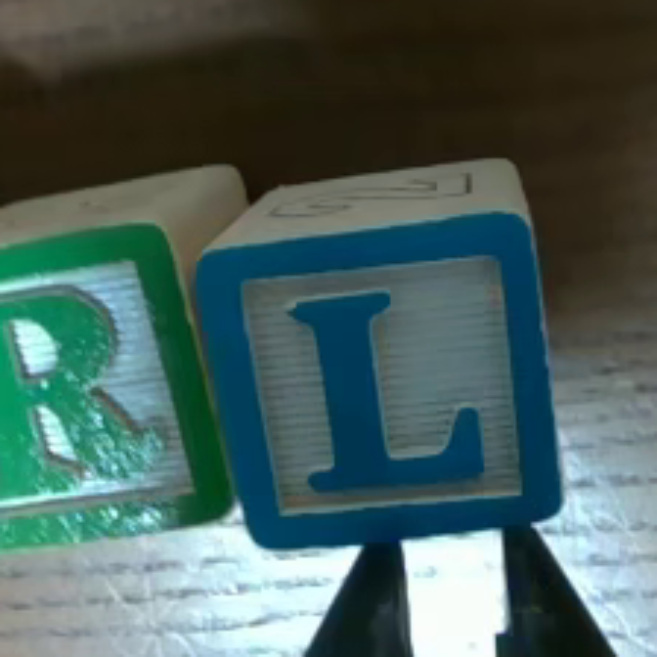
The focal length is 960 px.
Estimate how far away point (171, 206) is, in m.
0.089
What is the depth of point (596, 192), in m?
0.110
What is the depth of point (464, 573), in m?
0.124
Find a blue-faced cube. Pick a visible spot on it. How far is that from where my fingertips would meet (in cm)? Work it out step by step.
Where the fingertips would meet: pixel (425, 617), depth ≈ 9.5 cm
Blue-faced cube: pixel (368, 283), depth ≈ 8.3 cm
Forward = object depth - fingertip depth = 8.3 - 9.5 = -1.2 cm
Right of the fingertips ≈ -0.5 cm
Down from the fingertips ≈ -3.4 cm
Straight-line distance = sqrt(forward^2 + right^2 + down^2) = sqrt((-1.2)^2 + (-0.5)^2 + (-3.4)^2) = 3.6 cm
